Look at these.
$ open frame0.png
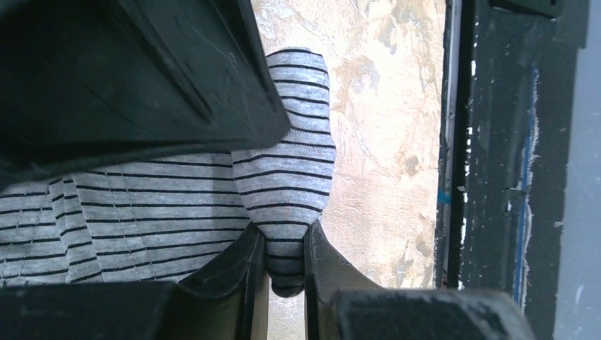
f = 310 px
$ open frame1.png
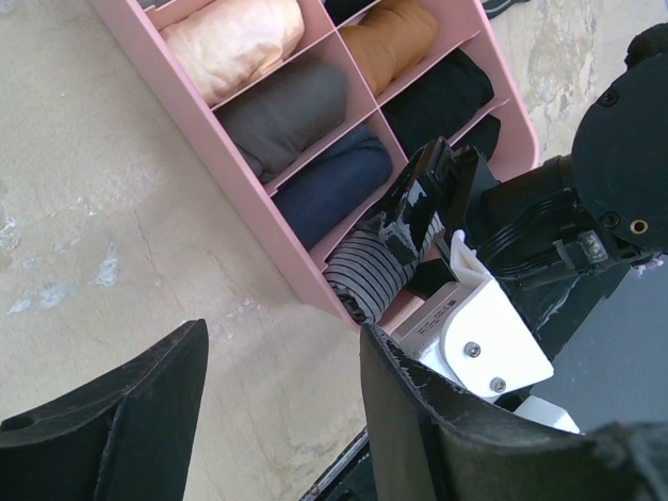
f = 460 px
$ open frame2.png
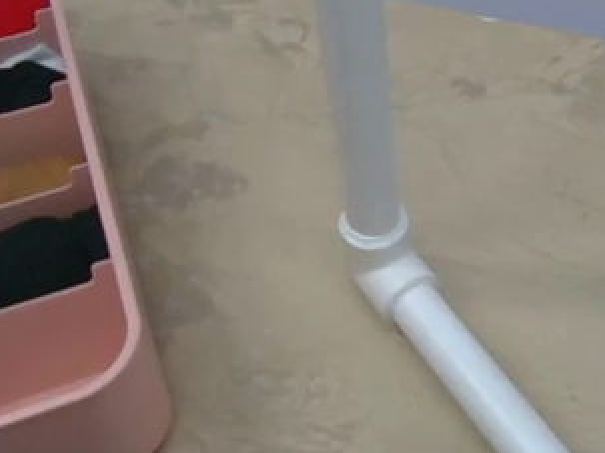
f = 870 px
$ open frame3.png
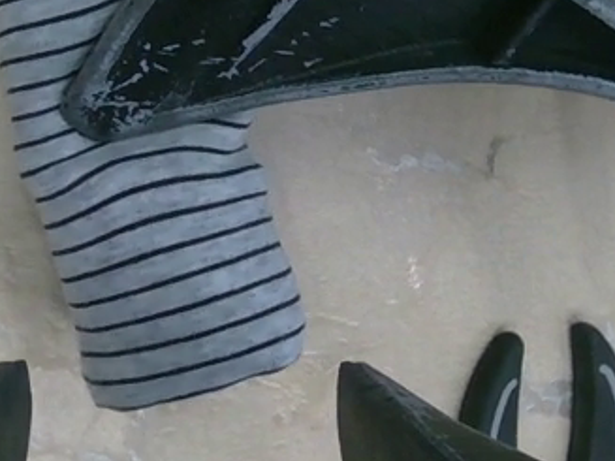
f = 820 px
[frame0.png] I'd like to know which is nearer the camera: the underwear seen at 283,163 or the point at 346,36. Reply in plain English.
The underwear seen at 283,163 is closer.

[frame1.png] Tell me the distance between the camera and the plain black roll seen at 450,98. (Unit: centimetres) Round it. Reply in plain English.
The camera is 36 centimeters from the plain black roll seen at 450,98.

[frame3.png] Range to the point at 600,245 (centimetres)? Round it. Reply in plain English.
27 centimeters, roughly.

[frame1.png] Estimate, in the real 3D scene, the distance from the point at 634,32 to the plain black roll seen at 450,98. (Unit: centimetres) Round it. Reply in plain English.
About 44 centimeters, straight-line.

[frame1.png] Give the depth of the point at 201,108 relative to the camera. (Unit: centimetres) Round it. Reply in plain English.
About 25 centimeters.

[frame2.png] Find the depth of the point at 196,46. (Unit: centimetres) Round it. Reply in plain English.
It's 60 centimeters away.

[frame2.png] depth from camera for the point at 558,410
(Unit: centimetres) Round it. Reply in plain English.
The point at 558,410 sits about 40 centimeters away.

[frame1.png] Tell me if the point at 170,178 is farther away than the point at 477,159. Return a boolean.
true

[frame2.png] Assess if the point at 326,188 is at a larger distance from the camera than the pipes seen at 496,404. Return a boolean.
true

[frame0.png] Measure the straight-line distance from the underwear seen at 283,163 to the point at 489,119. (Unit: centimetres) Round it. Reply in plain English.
I get 18 centimeters.

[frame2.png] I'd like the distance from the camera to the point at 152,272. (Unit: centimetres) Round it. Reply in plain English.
49 centimeters.

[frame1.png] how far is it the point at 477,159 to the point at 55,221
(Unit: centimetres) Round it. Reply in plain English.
I'd say 26 centimeters.

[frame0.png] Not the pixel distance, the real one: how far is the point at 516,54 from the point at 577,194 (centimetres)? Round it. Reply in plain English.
About 14 centimeters.

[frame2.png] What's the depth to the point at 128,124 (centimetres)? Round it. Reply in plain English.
The depth is 56 centimeters.

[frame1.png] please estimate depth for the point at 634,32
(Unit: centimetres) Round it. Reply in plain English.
It's about 63 centimeters away.

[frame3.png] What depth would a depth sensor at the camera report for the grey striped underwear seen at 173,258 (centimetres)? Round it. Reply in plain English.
Maybe 17 centimeters.

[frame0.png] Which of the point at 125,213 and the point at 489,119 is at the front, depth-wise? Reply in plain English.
Closer: the point at 125,213

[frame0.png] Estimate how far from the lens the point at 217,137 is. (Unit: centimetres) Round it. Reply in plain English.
Roughly 9 centimeters from the viewpoint.

